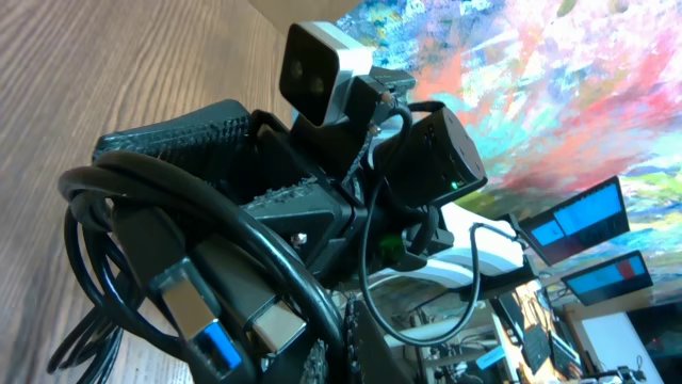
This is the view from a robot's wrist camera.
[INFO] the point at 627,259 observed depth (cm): 167.1
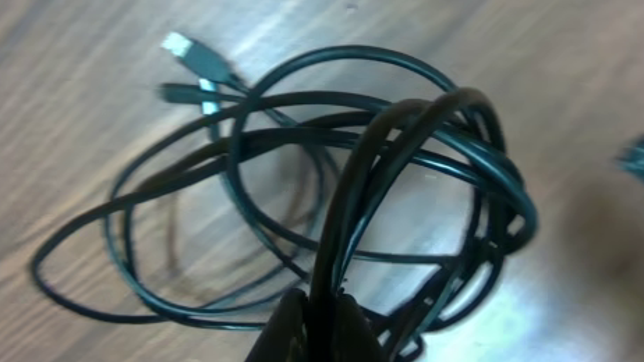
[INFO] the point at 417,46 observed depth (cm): 27.8
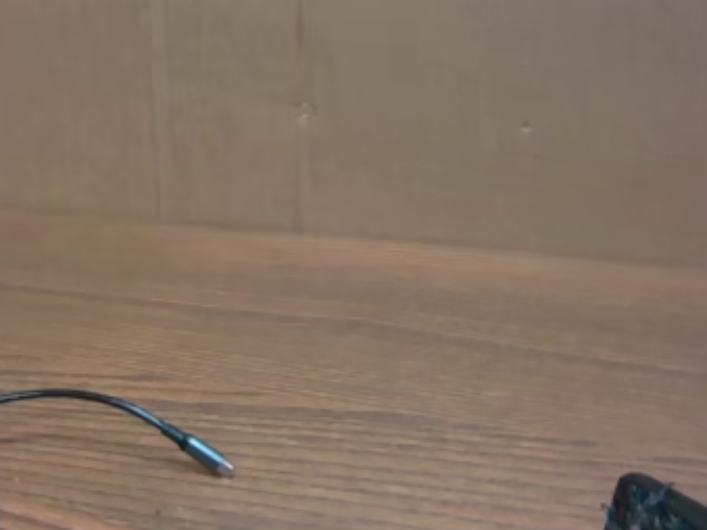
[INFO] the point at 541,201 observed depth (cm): 61.0
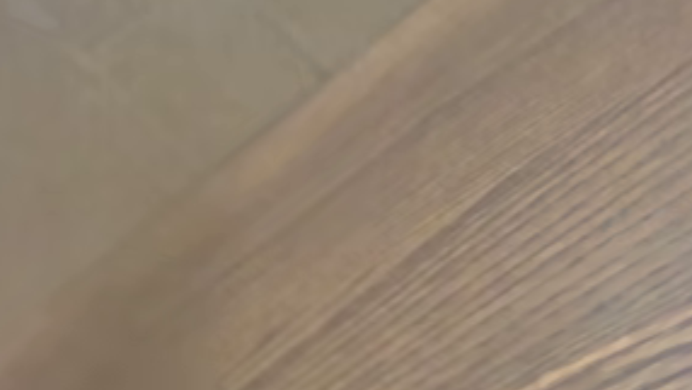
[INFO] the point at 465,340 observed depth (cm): 32.4
